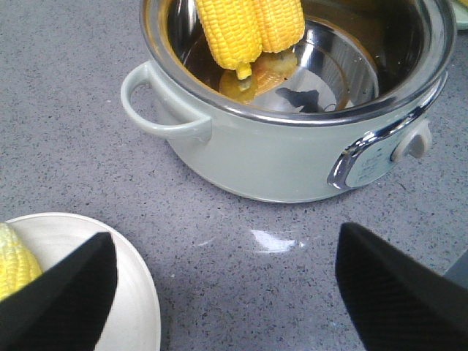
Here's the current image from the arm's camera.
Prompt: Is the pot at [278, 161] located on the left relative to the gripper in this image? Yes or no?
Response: no

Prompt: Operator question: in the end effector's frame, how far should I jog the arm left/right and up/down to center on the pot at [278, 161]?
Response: 3.8 cm to the right / 2.3 cm down

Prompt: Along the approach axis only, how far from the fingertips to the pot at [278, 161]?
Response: around 13.7 cm

